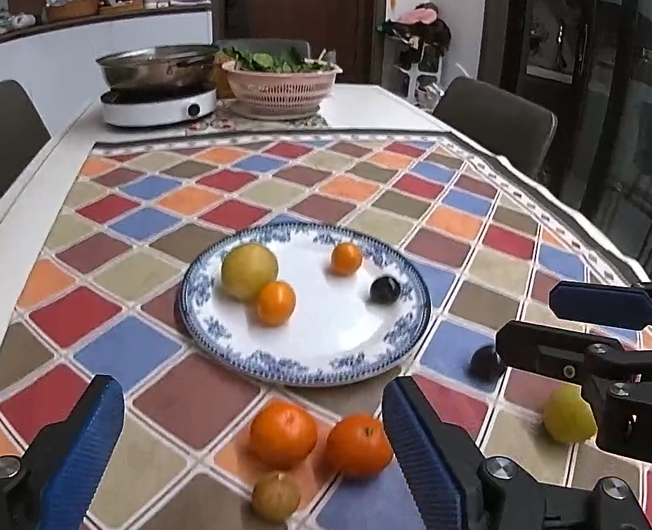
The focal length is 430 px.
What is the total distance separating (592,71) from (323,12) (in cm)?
153.0

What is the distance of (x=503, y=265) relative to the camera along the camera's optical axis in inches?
18.27

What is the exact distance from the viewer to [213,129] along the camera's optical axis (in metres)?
0.786

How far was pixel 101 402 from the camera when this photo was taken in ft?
0.307

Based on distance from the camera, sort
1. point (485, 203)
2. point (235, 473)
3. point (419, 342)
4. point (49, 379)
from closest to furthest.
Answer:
point (235, 473) < point (49, 379) < point (419, 342) < point (485, 203)

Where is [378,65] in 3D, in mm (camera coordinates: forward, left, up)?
(2299, -337, 1140)

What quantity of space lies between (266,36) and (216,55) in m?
1.578

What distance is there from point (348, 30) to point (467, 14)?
2.471 feet

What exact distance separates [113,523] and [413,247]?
394 mm

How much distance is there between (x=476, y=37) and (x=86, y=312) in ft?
6.996

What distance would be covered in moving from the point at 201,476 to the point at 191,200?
0.377 meters

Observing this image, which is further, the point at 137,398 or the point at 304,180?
the point at 304,180

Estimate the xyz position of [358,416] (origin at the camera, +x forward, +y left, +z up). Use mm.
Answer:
(250, -22, -91)

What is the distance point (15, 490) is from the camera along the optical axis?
5.8cm

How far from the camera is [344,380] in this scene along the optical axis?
0.964ft

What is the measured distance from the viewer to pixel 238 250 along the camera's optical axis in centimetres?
35.7

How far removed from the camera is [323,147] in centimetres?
72.9

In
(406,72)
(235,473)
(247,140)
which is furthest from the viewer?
(406,72)

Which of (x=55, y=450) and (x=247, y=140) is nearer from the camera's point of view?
(x=55, y=450)

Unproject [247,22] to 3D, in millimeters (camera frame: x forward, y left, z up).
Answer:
(2118, 391, 1363)

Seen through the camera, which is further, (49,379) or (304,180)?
(304,180)

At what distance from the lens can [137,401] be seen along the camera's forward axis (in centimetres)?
27.2

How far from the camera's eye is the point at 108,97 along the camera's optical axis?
765 millimetres
